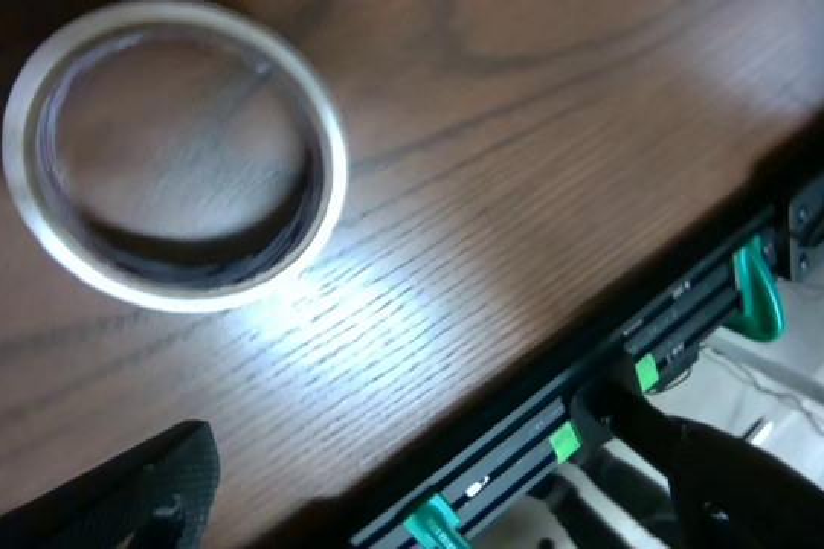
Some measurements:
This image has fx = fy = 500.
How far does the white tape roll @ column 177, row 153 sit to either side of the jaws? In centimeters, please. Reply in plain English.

I'd say 8.6 cm left.

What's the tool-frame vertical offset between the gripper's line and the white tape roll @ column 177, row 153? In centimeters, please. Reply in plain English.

Nudge it 3.7 cm up.

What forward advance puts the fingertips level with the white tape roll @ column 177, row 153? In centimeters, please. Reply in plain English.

9.3 cm from the fingertips.

